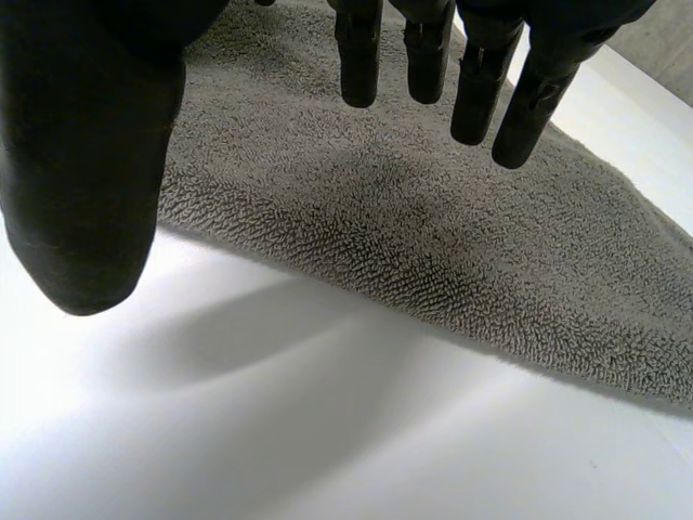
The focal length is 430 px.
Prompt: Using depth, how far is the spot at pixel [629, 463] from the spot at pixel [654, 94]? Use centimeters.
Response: approx. 56.1cm

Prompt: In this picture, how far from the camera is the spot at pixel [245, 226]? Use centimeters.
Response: approx. 17.3cm

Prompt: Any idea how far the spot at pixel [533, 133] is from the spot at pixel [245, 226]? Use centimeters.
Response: approx. 11.1cm

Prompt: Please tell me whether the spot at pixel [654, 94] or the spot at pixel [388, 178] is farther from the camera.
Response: the spot at pixel [654, 94]

